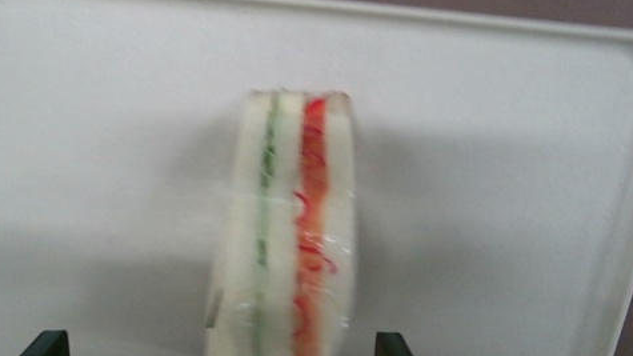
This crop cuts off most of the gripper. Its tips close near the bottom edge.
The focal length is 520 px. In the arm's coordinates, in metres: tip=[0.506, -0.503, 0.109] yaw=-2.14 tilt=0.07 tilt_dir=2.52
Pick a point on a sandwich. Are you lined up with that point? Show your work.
Sandwich: at (287, 288)
Where the gripper would land: (231, 300)
Offset right in the image: about 0.020 m
Offset up in the image: about 0.004 m
Image right, in the arm's axes = (cos(yaw), sin(yaw)) = (cos(-2.14), sin(-2.14)) = (-0.539, -0.842)
Image up, in the arm's axes = (-sin(yaw), cos(yaw)) = (0.842, -0.539)
Move = offset right * image right + offset up * image up = 0.020 * (-0.539, -0.842) + 0.004 * (0.842, -0.539) = (-0.007, -0.019) m
Target = tip + move = (0.506, -0.503) + (-0.007, -0.019) = (0.499, -0.522) m
Length of the move = sqrt((-0.007)^2 + (-0.019)^2) = 0.02025 m
Lined up (within 0.02 m)? 0.02025 >= 0.02, so no
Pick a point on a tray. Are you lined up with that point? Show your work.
Tray: at (35, 139)
Where the gripper would land: (231, 300)
Offset right in the image: about -0.100 m
Offset up in the image: about 0.048 m
Image right, in the arm's axes = (cos(yaw), sin(yaw)) = (cos(-2.14), sin(-2.14)) = (-0.539, -0.842)
Image up, in the arm's axes = (-sin(yaw), cos(yaw)) = (0.842, -0.539)
Move = offset right * image right + offset up * image up = -0.100 * (-0.539, -0.842) + 0.048 * (0.842, -0.539) = (0.094, 0.058) m
Target = tip + move = (0.506, -0.503) + (0.094, 0.058) = (0.600, -0.445) m
Length of the move = sqrt(0.094^2 + 0.058^2) = 0.110 m
Lined up (within 0.02 m)? 0.110 >= 0.02, so no
